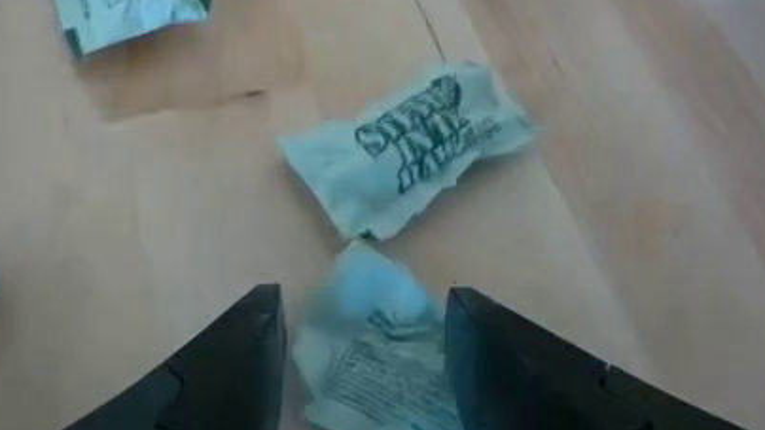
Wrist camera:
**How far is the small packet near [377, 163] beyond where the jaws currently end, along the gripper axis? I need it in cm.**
About 1.4 cm.

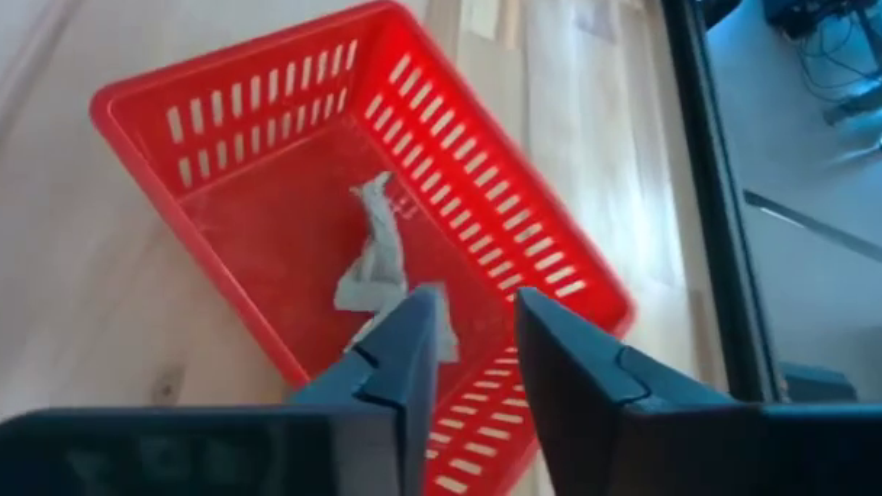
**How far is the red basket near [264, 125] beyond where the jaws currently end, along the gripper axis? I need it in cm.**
About 8.2 cm.

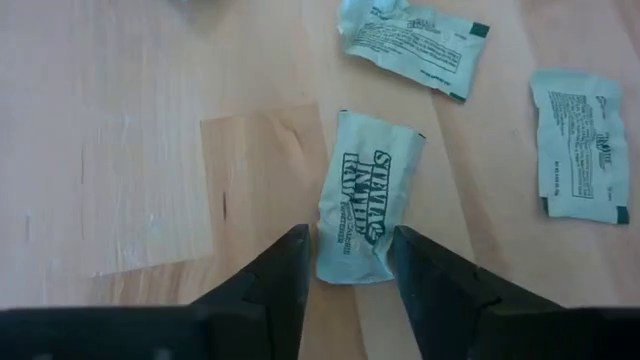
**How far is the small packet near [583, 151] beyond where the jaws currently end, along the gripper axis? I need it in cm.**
About 2.0 cm.

